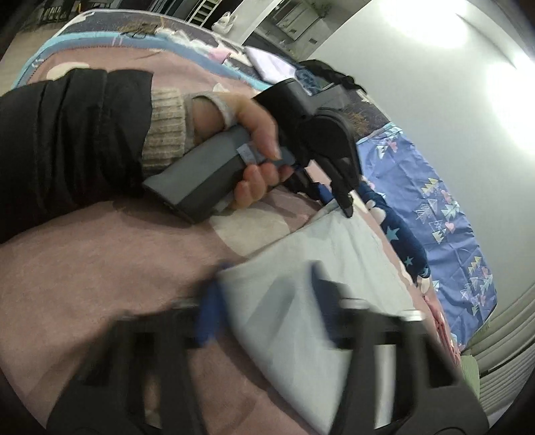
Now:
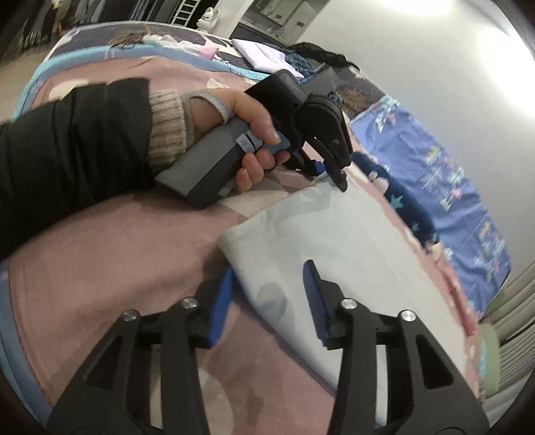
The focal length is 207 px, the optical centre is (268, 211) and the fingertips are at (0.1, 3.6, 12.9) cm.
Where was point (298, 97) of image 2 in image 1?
[307, 109]
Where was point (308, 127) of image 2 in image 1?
[315, 144]
